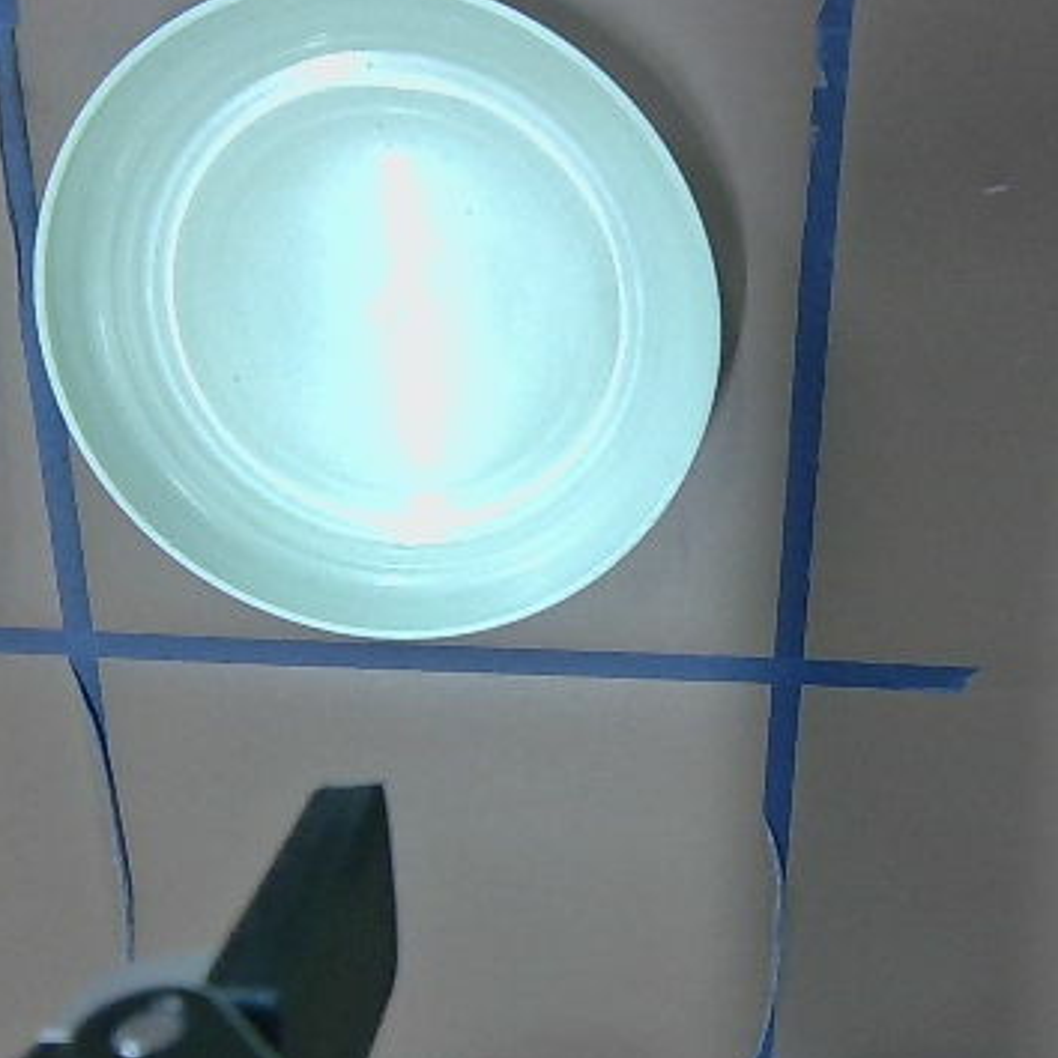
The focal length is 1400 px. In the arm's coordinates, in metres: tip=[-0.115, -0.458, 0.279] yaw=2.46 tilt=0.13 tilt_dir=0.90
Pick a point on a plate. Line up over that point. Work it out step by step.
Plate: pixel (375, 282)
Spot straight below the gripper: (762, 293)
Gap right in the picture ≈ -0.116 m
Gap up in the picture ≈ 0.008 m
Picture right, in the arm's axes = (cos(yaw), sin(yaw)) = (cos(2.46), sin(2.46)) = (-0.777, 0.630)
Picture up, in the arm's axes = (-sin(yaw), cos(yaw)) = (-0.630, -0.777)
Move = gap right × picture right + gap up × picture up = -0.116 × (-0.777, 0.630) + 0.008 × (-0.630, -0.777) = (0.085, -0.079) m
Target = tip + move = (-0.115, -0.458) + (0.085, -0.079) = (-0.030, -0.537) m
Length of the move = √(0.085² + (-0.079)²) = 0.116 m
Lined up to begin with (within 0.02 m)? 0.116 ≥ 0.02, so no
